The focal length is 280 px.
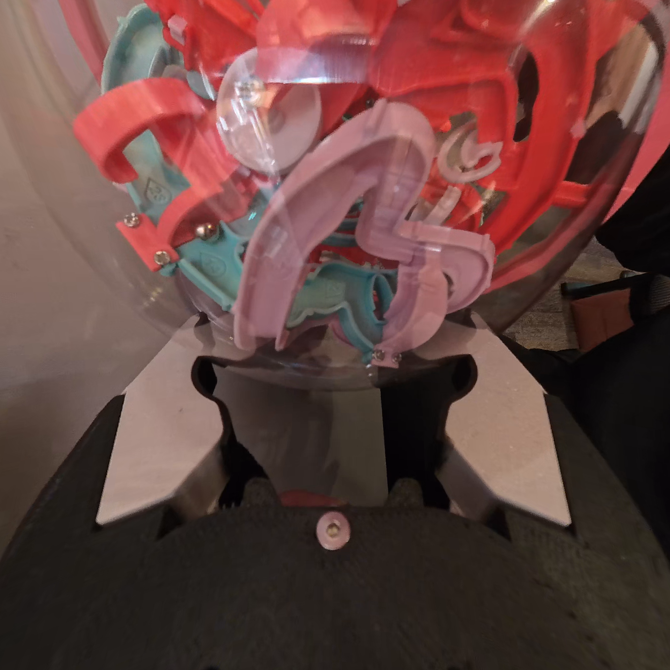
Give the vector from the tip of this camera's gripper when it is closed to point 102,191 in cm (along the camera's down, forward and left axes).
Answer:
(-6.2, 0.1, 12.7)

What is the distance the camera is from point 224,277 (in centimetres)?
8.2

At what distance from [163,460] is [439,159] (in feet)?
0.307

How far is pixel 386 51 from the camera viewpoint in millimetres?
49

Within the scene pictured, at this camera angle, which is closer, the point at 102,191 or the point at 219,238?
the point at 219,238

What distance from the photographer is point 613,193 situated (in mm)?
72

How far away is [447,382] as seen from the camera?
9.20 inches

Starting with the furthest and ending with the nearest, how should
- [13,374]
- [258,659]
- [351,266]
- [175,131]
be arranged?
[13,374], [351,266], [175,131], [258,659]

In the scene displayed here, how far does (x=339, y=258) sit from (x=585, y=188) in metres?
0.065

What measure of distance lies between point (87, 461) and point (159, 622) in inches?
1.65

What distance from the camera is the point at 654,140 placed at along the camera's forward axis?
0.211 feet

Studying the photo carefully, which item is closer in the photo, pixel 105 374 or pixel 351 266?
pixel 351 266

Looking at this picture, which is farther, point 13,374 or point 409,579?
point 13,374

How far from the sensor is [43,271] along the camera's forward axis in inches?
5.52

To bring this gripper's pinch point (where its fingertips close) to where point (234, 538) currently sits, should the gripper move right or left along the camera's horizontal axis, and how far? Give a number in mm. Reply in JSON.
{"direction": "left", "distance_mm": 17}

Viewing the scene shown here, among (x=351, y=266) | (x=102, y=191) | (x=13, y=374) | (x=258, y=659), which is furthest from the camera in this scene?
(x=102, y=191)

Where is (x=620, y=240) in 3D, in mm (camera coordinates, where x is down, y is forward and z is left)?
(-91, 270, -275)

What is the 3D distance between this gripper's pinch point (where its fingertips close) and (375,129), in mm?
100

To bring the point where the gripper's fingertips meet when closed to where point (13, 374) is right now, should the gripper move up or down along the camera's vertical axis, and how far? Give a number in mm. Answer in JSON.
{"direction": "down", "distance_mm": 34}

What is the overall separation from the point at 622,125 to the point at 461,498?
0.091 metres

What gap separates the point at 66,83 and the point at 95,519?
0.201 metres

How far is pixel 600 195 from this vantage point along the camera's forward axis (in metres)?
0.072

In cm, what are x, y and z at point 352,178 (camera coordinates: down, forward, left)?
(-3.7, 6.7, -0.4)

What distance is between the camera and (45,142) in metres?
0.150

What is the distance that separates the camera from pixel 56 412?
135mm

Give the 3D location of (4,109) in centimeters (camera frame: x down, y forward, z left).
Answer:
(-11.9, 14.8, 17.4)
